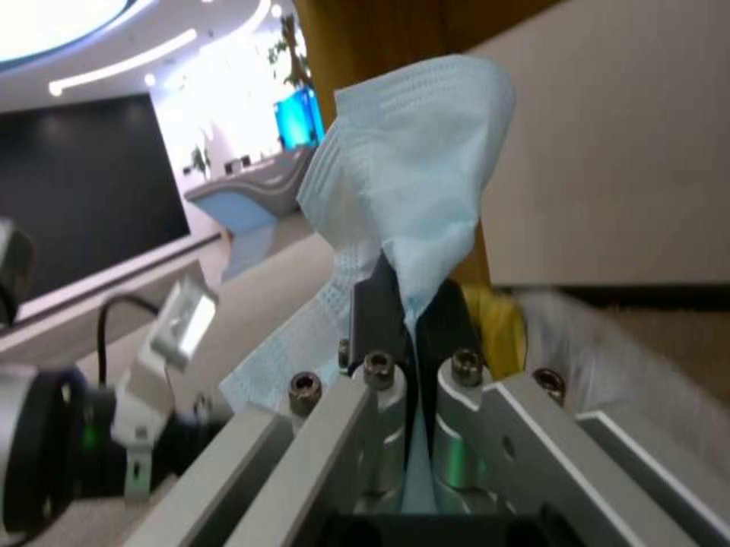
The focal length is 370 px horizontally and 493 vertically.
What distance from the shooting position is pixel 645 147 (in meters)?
0.817

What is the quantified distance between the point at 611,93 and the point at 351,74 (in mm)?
645

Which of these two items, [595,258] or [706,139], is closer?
[706,139]

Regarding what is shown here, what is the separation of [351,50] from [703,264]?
0.841 m

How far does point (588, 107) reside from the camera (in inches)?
34.20

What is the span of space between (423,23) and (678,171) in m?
0.605

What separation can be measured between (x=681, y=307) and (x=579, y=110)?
0.421m

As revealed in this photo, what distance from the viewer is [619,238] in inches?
35.57

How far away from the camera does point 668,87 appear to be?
76.3 centimetres

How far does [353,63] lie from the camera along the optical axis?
1.847ft

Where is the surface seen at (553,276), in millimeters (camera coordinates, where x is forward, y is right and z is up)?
(1045, 533, -8)

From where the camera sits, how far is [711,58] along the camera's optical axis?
0.711 metres

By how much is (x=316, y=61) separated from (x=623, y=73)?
2.317 ft

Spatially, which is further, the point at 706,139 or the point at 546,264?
the point at 546,264

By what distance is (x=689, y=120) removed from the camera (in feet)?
2.481

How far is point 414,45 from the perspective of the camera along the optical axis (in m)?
0.670

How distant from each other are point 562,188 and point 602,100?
0.583ft

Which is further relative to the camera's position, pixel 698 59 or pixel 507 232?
pixel 507 232

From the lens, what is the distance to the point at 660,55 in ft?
2.485

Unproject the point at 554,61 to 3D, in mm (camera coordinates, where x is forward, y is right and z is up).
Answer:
(888, 456, 386)

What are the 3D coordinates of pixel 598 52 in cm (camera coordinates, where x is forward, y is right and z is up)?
(82.5, 52.3, 37.3)
